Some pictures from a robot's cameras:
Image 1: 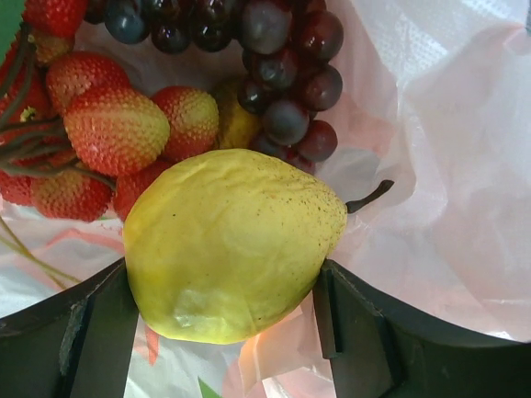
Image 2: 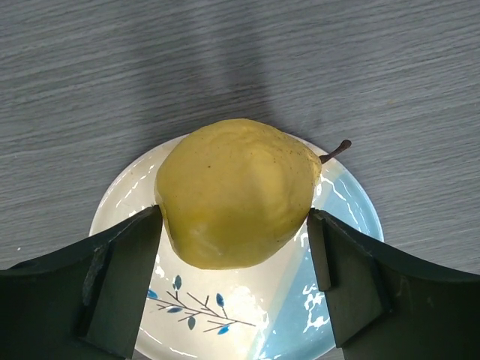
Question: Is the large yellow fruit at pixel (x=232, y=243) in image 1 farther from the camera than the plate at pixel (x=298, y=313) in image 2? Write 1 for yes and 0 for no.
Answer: 0

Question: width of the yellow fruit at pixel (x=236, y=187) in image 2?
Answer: roughly 72 mm

